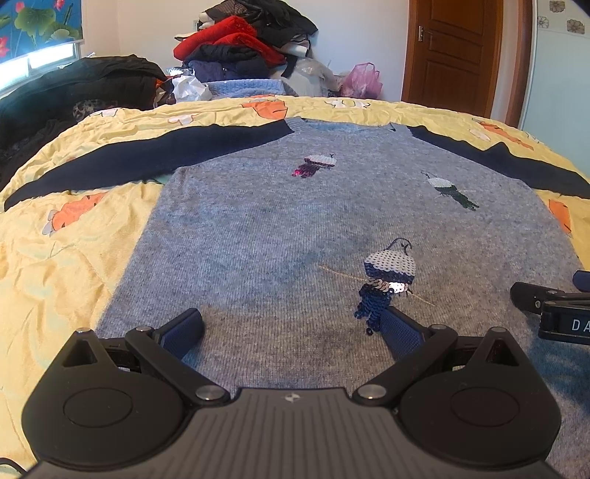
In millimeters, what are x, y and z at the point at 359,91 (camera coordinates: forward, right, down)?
(1748, 493, -1115)

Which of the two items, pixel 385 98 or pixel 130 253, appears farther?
pixel 385 98

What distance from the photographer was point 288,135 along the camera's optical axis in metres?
0.36

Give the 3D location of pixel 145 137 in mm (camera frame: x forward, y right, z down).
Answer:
(383, -240, -176)

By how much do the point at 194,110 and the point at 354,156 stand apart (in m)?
0.38

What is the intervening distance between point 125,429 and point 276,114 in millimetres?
497

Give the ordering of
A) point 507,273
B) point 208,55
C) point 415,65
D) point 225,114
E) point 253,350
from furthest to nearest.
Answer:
1. point 415,65
2. point 208,55
3. point 225,114
4. point 507,273
5. point 253,350

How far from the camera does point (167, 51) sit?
1886 millimetres

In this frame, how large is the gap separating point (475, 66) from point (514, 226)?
98.68 inches

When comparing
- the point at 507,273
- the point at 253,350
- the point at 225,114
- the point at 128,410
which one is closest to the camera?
the point at 128,410

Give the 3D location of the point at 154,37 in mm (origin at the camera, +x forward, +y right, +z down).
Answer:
(1782, -1281, -1927)

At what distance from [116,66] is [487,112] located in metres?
2.77

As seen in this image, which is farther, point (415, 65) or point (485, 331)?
point (415, 65)

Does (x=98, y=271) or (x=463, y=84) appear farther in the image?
(x=463, y=84)

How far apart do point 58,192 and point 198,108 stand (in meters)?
0.38

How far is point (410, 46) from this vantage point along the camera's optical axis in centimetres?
166.7

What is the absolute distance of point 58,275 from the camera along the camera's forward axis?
0.16m

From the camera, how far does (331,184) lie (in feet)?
0.83

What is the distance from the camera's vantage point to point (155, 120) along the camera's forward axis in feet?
1.51

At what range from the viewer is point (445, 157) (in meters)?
0.33

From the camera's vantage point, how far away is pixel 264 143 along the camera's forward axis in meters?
0.34

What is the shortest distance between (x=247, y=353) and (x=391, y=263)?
10.8cm

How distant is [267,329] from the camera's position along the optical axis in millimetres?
139
